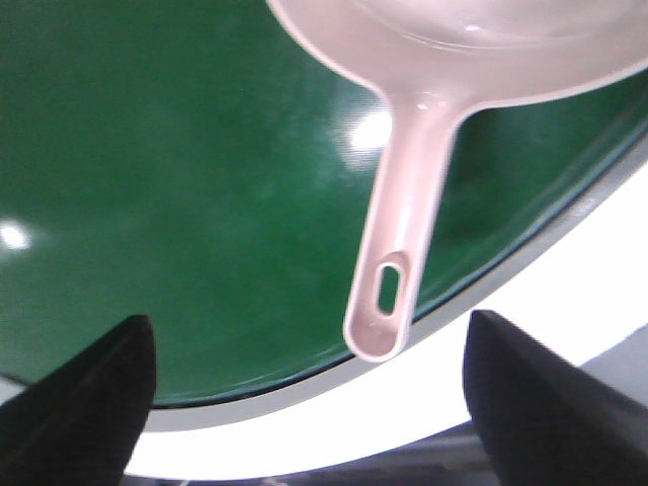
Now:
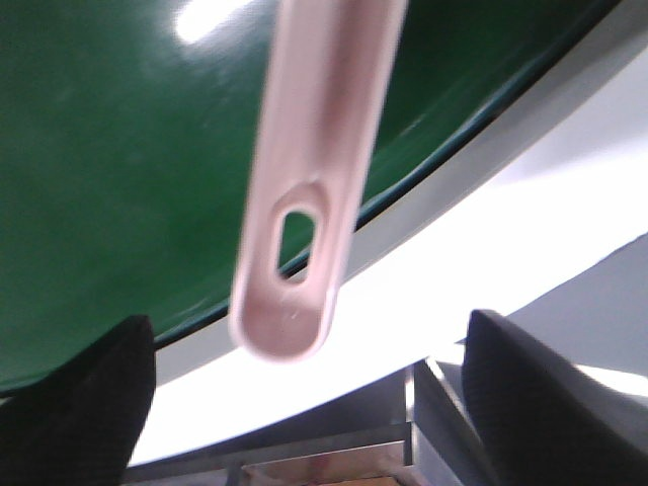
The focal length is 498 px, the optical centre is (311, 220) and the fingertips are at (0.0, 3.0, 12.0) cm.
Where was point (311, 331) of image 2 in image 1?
[391, 343]
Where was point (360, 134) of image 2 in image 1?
[420, 225]
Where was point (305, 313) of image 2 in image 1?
[389, 333]
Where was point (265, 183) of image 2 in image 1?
[371, 244]
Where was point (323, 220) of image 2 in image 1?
[405, 274]
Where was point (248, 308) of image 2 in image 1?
[356, 321]
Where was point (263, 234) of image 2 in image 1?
[368, 276]
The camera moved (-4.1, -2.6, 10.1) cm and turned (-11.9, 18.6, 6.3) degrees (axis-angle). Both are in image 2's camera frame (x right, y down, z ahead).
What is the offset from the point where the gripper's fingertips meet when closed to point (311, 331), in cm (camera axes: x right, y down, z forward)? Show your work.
Match in image 1: (391, 343)
Lens distortion: small
With the camera's turn undone = (391, 343) rotated by (11.9, -18.6, -6.3) degrees = (235, 236)
Disparity in y = 236 − 331 = -95 px
Pixels from centre = 236 − 220 = 16 px
Depth = (focal length × move down − pixels from centre × move ahead) ÷ disparity = (498 × (-2.6) − 16 × 10.1) ÷ (-95) = (-1294.8 − 161.6) ÷ (-95) = -1456.4 ÷ (-95) = 15.3 cm
Right of the camera = (x − centre x) × depth ÷ focal length = (311 − 311) × 15.3 ÷ 498 = 0.0 cm
Down from the camera = (y − centre y) × depth ÷ focal length = (331 − 220) × 15.3 ÷ 498 = 3.4 cm
From the fingertips = (right, down, depth) − fingertips = (0.0, 3.4, 15.3) − (0.0, 3.0, 12.0) = (0.0, 0.4, 3.3) cm
Between the fingers? no
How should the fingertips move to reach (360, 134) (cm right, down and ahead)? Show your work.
Match in image 1: (420, 225)
Lens distortion: small
With the camera's turn undone = (420, 225) rotated by (11.9, -18.6, -6.3) degrees = (251, 117)
Disparity in x = 251 − 360 = -109 px
Pixels from centre = 251 − 311 = -60 px
Depth = (focal length × move right − pixels from centre × move ahead) ÷ disparity = (498 × (-4.1) − (-60) × 10.1) ÷ (-109) = (-2041.8 − (-606)) ÷ (-109) = -1435.8 ÷ (-109) = 13.2 cm
Right of the camera = (x − centre x) × depth ÷ focal length = (360 − 311) × 13.2 ÷ 498 = 1.3 cm
Down from the camera = (y − centre y) × depth ÷ focal length = (134 − 220) × 13.2 ÷ 498 = -2.3 cm
From the fingertips = (right, down, depth) − fingertips = (1.3, -2.3, 13.2) − (0.0, 3.0, 12.0) = (1.3, -5.3, 1.2) cm
Between the fingers? no
